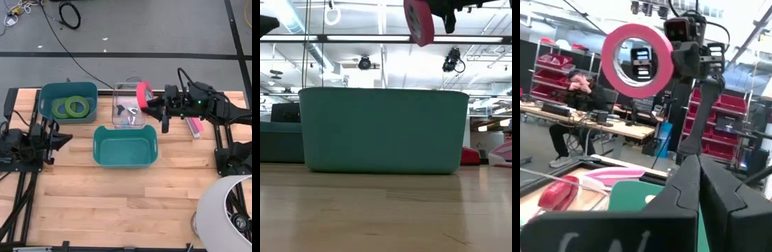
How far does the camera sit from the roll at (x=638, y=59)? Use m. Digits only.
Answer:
0.45
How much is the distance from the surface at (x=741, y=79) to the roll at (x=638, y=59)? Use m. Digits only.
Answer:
4.78
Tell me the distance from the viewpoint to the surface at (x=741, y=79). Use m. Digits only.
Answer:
4.67
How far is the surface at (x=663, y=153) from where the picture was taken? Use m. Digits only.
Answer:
5.01
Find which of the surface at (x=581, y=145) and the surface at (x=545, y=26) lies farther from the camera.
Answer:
surface at (x=545, y=26)
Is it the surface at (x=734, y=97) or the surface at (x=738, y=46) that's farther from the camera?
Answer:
surface at (x=734, y=97)
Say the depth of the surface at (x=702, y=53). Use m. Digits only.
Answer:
0.42
